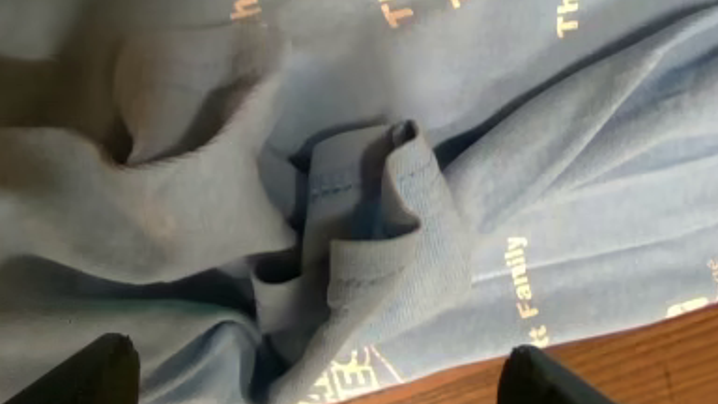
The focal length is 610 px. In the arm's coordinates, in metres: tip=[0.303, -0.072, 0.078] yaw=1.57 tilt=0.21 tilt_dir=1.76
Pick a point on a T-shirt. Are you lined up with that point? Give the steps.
T-shirt: at (344, 105)
Where the gripper would land: (259, 152)
Gap right in the picture ≈ 0.025 m
Gap up in the picture ≈ 0.012 m
Picture right, in the arm's axes = (cos(yaw), sin(yaw)) = (cos(1.57), sin(1.57)) = (0.001, 1.000)
Picture up, in the arm's axes = (-sin(yaw), cos(yaw)) = (-1.000, 0.001)
Move = gap right × picture right + gap up × picture up = 0.025 × (0.001, 1.000) + 0.012 × (-1.000, 0.001) = (-0.012, 0.025) m
New position = tip + move = (0.303, -0.072) + (-0.012, 0.025) = (0.291, -0.047) m
Distance to move = √((-0.012)² + 0.025²) = 0.028 m
Lined up (within 0.02 m)? 0.028 ≥ 0.02, so no
